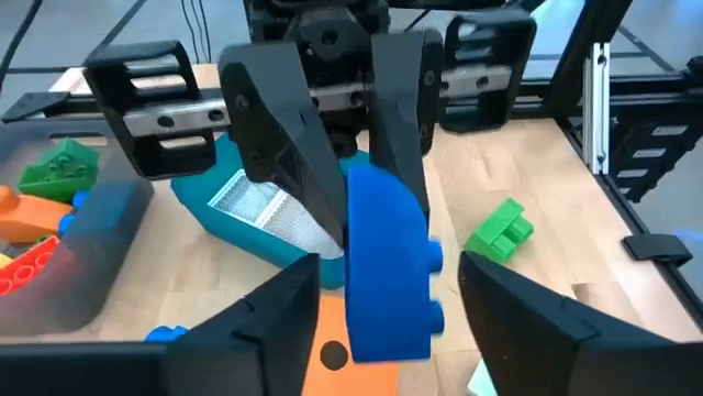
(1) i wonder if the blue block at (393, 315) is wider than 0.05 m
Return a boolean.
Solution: false
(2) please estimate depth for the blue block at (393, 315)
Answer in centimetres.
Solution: Somewhere near 8.4 cm.
